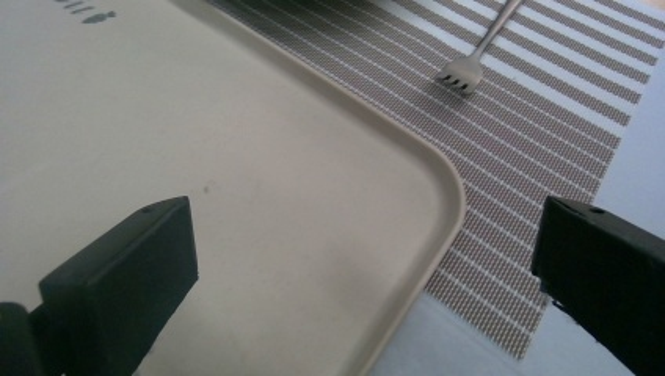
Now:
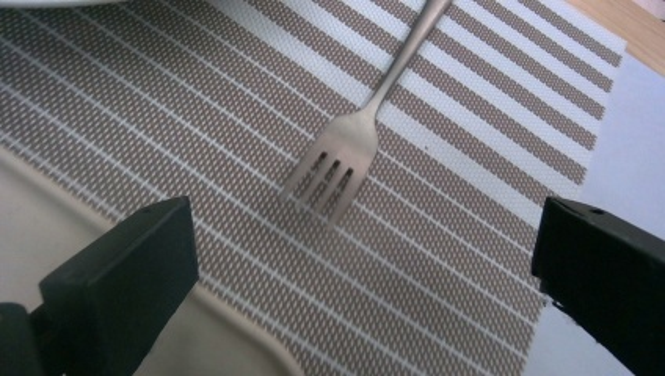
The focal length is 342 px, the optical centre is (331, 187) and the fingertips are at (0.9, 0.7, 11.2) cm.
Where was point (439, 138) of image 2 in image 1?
[523, 73]
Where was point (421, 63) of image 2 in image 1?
[507, 32]
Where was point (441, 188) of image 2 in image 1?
[526, 100]
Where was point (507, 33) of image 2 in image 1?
[572, 14]
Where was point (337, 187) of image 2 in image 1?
[457, 95]
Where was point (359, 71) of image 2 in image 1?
[466, 37]
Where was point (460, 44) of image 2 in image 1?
[535, 21]
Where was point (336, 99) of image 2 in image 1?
[453, 51]
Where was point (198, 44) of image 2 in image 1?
[370, 23]
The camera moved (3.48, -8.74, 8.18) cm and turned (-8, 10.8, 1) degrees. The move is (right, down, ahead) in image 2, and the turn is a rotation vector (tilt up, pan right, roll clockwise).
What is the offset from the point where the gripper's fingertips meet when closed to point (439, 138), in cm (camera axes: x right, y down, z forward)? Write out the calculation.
Match in image 1: (523, 73)
Lens distortion: small
With the camera's turn undone = (523, 73) rotated by (8, -10.8, -1) degrees = (451, 26)
Parallax in y = 26 - 138 = -112 px
Pixels from centre = 26 - 187 = -161 px
Depth = (focal length * move down - pixels from centre * move ahead) / parallax = (342 * (-8.74) - (-161) * 8.18) / (-112) = (-2989.08 - (-1316.98)) / (-112) = -1672.1 / (-112) = 14.9 cm
Right of the camera = (x - centre x) * depth / focal length = (439 - 331) * 14.9 / 342 = 4.7 cm
Down from the camera = (y - centre y) * depth / focal length = (138 - 187) * 14.9 / 342 = -2.1 cm
Offset = (right, down, depth) - fingertips = (4.7, -2.1, 14.9) - (0.9, 0.7, 11.2) = (3.8, -2.8, 3.7) cm
Between the fingers? no
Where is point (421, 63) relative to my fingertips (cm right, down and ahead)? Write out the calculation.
Match in image 1: (507, 32)
Lens distortion: small
With the camera's turn undone = (507, 32) rotated by (8, -10.8, -1) degrees = (438, -18)
Parallax in y = -18 - 63 = -81 px
Pixels from centre = -18 - 187 = -205 px
Depth = (focal length * move down - pixels from centre * move ahead) / parallax = (342 * (-8.74) - (-205) * 8.18) / (-81) = (-2989.08 - (-1676.9)) / (-81) = -1312.18 / (-81) = 16.2 cm
Right of the camera = (x - centre x) * depth / focal length = (421 - 331) * 16.2 / 342 = 4.3 cm
Down from the camera = (y - centre y) * depth / focal length = (63 - 187) * 16.2 / 342 = -5.9 cm
Offset = (right, down, depth) - fingertips = (4.3, -5.9, 16.2) - (0.9, 0.7, 11.2) = (3.4, -6.6, 5.0) cm
Between the fingers? no
